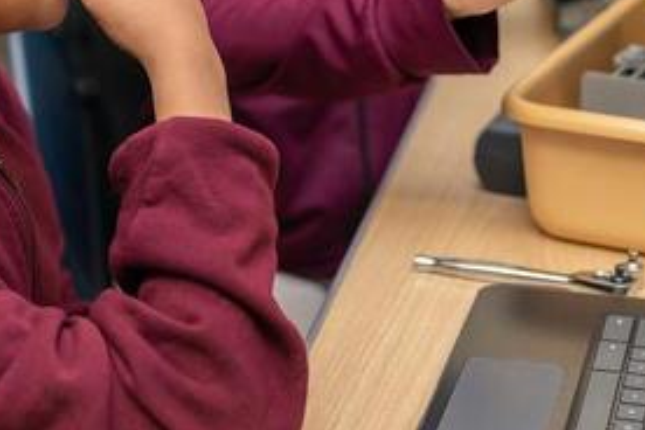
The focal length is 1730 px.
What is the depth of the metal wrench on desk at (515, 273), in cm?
131.4
